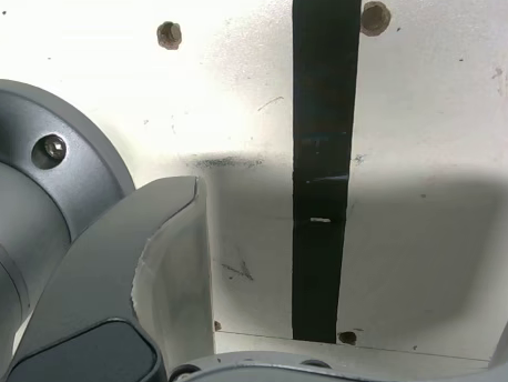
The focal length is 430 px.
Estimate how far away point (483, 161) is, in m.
0.14
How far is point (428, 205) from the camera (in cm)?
15.6
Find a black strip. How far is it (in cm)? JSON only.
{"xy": [326, 12], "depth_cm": 13.0}
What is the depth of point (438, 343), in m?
0.19
